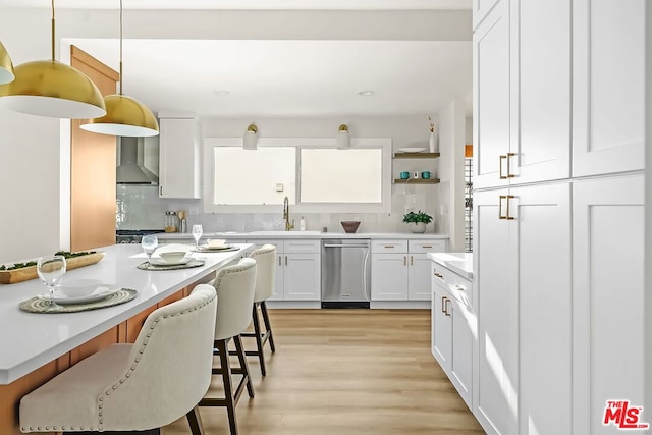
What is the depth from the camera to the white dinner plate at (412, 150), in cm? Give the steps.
Edge pixels: (398, 149), (425, 149)
Actual span across the view ≈ 34.5 cm
Span in pixels = 425 − 398 = 27 px
Focal length ≈ 420 px
Depth = focal length × actual span / span in pixels = 420 × 34.5 / 27 = 536.7 cm
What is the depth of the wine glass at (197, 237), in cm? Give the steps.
Edge pixels: (197, 224), (197, 250)
Actual span across the view ≈ 19.8 cm
Span in pixels = 250 − 224 = 26 px
Depth = focal length × actual span / span in pixels = 420 × 19.8 / 26 = 319.8 cm
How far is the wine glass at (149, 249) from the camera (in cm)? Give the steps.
Edge pixels: (149, 234), (149, 262)
Actual span across the view ≈ 16.1 cm
Span in pixels = 262 − 234 = 28 px
Depth = focal length × actual span / span in pixels = 420 × 16.1 / 28 = 241.5 cm
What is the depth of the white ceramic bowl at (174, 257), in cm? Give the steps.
Edge pixels: (160, 256), (186, 253)
Actual span across the view ≈ 14.3 cm
Span in pixels = √((186 − 160)² + (256 − 253)²) = 26 px
Depth = focal length × actual span / span in pixels = 420 × 14.3 / 26 = 231.0 cm
